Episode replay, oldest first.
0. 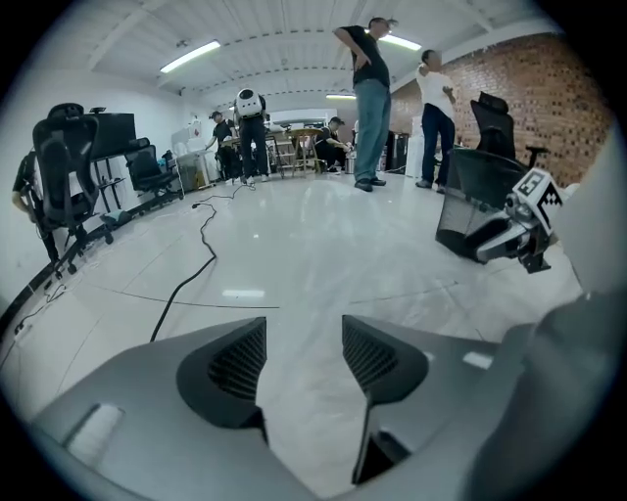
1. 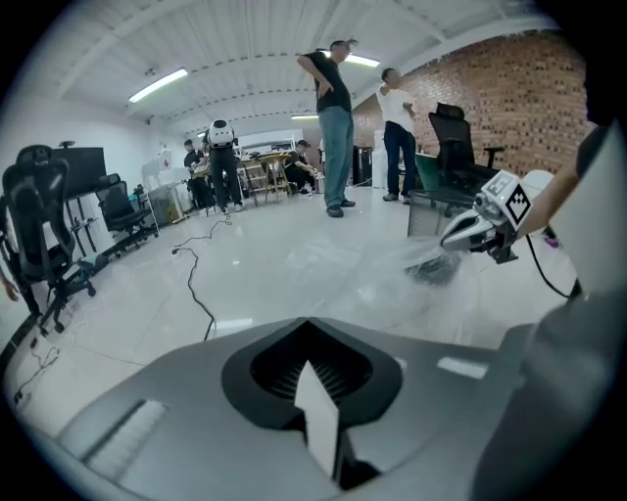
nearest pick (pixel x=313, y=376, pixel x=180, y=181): pixel x=313, y=376
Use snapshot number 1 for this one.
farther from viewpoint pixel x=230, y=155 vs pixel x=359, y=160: pixel x=359, y=160
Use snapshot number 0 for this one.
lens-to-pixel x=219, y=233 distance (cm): 52.4
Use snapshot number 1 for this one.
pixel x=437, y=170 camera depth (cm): 146.7
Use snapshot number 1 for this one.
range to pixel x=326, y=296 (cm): 43.1
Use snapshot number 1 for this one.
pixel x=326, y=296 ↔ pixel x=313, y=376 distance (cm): 22.8
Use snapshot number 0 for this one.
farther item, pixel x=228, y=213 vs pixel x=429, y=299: pixel x=228, y=213
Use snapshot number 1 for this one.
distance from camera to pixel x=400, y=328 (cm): 29.7
